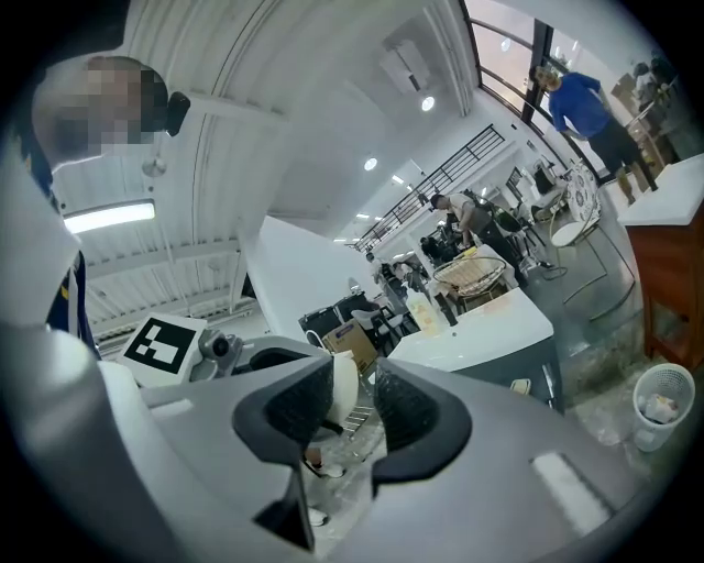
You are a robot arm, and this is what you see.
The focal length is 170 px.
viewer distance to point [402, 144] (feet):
16.7
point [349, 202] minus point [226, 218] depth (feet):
16.3
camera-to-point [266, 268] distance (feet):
6.8
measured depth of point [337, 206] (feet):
22.1
